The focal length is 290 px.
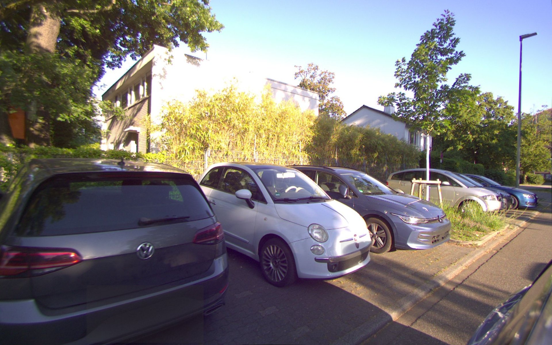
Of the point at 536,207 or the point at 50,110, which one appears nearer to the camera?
the point at 50,110

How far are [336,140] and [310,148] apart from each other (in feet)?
5.80

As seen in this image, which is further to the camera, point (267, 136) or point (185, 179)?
point (267, 136)

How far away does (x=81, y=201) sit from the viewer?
5.98 ft

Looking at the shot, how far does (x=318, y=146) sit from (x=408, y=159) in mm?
9565

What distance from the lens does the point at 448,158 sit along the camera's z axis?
24857mm

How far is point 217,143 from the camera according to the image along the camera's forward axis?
9.75 metres

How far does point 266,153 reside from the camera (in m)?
10.9

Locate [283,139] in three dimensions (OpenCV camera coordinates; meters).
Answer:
(0.46, -1.14, 11.32)

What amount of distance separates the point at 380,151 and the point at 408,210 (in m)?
12.4

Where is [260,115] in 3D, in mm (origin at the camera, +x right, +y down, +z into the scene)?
(-426, -1914, 10484)

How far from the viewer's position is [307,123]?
39.7 feet

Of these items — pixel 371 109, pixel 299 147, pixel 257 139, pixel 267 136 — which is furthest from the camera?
pixel 371 109

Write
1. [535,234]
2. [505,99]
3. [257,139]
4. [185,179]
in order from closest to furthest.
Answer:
[185,179]
[535,234]
[257,139]
[505,99]

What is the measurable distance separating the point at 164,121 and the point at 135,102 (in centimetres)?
772

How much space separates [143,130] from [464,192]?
34.9 ft

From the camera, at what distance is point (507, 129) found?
120ft

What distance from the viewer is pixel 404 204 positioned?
16.4ft

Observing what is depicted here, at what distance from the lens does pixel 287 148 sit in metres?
11.8

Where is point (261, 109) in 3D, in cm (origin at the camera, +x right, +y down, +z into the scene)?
(-38, -205, 1020)

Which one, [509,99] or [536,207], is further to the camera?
[509,99]

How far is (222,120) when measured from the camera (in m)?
9.42

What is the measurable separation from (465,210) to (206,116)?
27.1 feet
